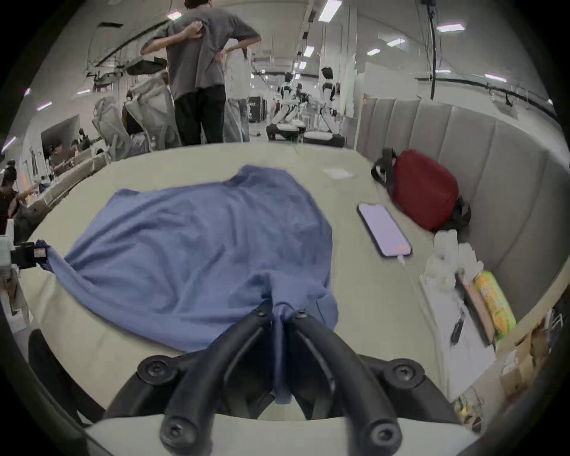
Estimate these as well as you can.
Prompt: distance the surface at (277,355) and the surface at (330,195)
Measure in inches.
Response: About 15.8 in.

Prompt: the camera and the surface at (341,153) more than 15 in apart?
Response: Yes

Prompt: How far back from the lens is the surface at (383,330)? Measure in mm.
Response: That's 167 mm.

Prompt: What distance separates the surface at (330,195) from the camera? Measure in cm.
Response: I'd say 42.4 cm.

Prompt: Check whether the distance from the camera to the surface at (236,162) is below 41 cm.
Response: No

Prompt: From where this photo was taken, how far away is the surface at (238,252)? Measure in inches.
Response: Roughly 9.2 in.

